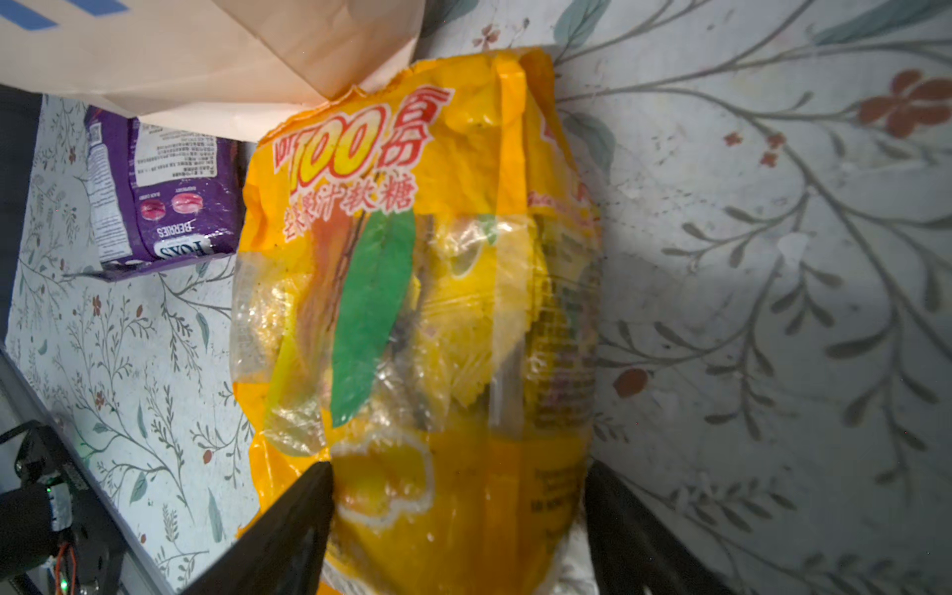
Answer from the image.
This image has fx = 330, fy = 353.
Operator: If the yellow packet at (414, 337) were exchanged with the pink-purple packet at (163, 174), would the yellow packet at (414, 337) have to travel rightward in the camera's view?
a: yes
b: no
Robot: b: no
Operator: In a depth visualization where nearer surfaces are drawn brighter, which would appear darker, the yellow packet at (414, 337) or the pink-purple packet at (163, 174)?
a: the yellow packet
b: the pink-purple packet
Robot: b: the pink-purple packet
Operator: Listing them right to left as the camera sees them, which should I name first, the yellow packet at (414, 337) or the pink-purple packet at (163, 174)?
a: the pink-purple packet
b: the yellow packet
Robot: b: the yellow packet
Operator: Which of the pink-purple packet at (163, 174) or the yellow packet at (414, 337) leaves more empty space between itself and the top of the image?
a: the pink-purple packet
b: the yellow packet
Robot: b: the yellow packet
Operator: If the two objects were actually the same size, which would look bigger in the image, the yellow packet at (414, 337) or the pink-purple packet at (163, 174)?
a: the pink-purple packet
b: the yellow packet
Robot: b: the yellow packet
